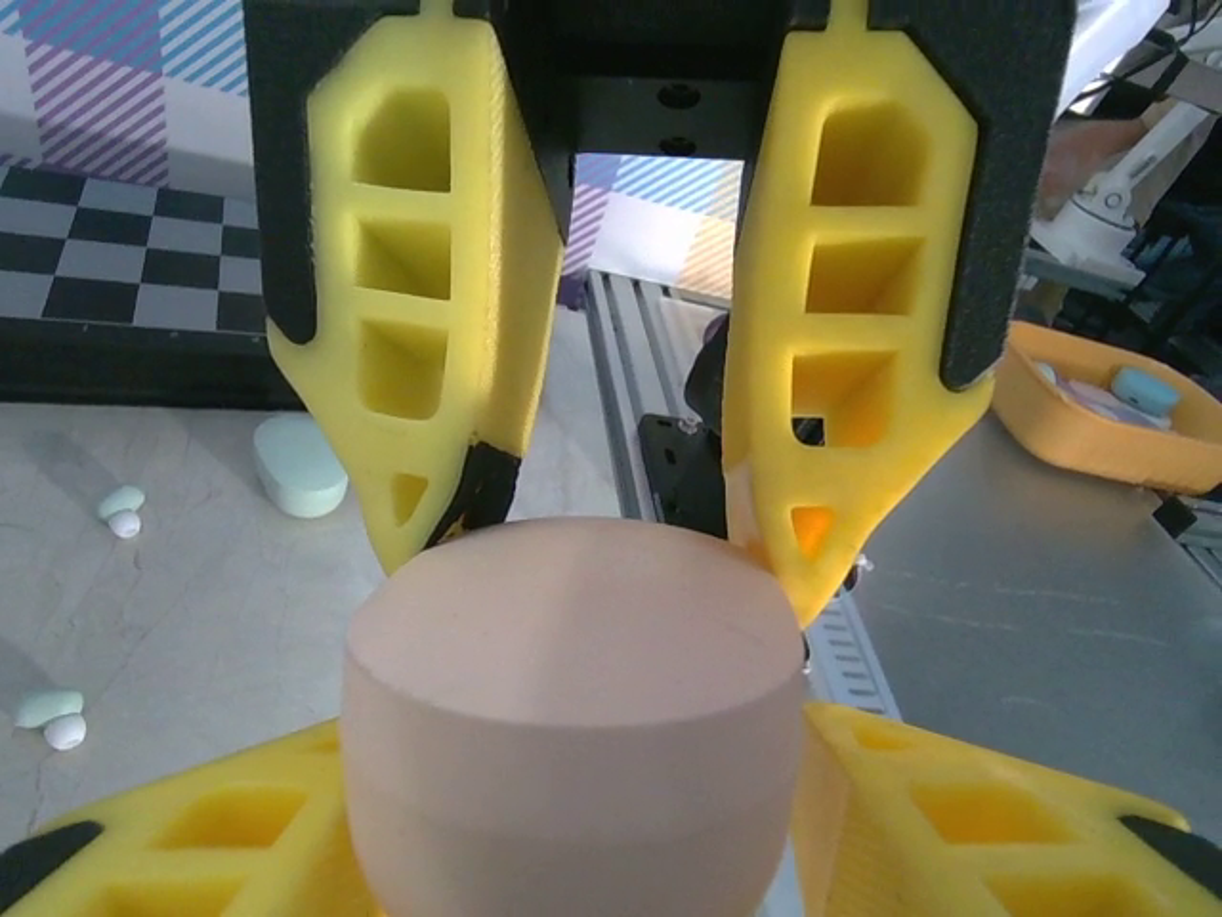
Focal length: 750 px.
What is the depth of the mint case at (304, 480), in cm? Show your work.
True span ≈ 6.2 cm
Edge pixels: (268, 416), (324, 516)
Span in the image = √((324 - 268)² + (516 - 416)²) = 115 px
Depth = focal length · true span / span in the image = 750 · 6.2 / 115 = 40.4 cm
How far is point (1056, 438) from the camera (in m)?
0.658
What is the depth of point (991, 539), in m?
0.565
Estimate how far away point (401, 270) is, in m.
0.088
